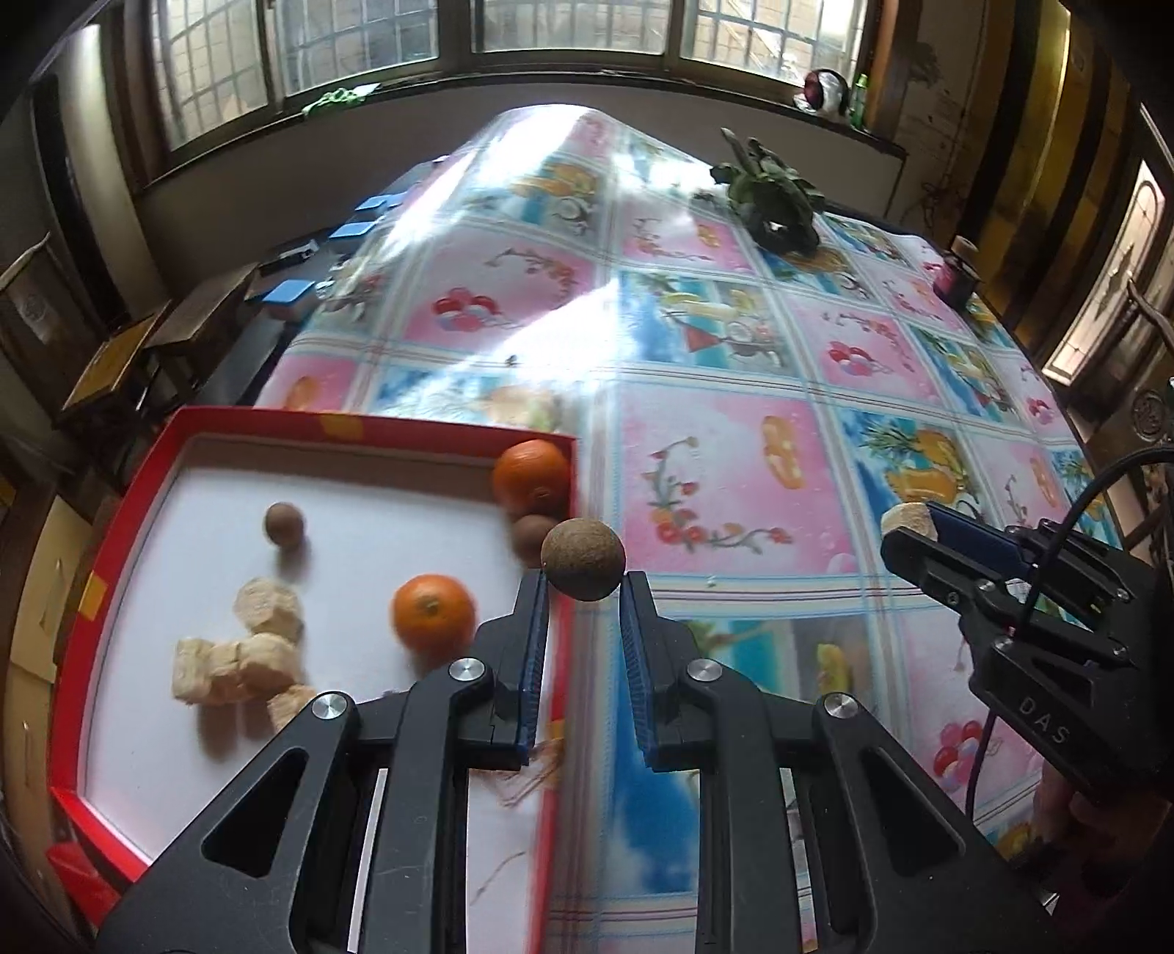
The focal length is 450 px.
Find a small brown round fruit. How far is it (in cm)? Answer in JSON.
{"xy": [585, 561], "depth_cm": 11.9}
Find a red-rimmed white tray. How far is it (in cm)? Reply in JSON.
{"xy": [393, 498], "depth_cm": 21.0}
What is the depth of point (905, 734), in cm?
15.1
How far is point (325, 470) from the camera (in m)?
0.216
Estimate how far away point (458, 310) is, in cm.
29.5
